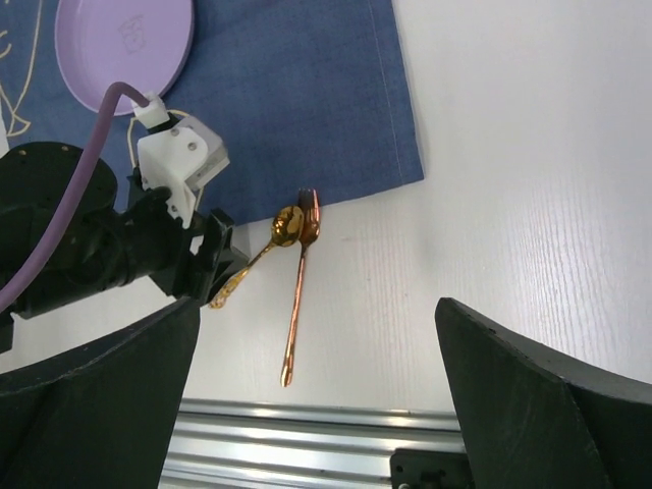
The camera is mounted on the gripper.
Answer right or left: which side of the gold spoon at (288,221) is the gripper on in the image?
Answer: Right
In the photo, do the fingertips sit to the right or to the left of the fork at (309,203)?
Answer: Right
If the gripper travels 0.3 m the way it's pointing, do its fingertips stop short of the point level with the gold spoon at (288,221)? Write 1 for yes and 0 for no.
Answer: 0
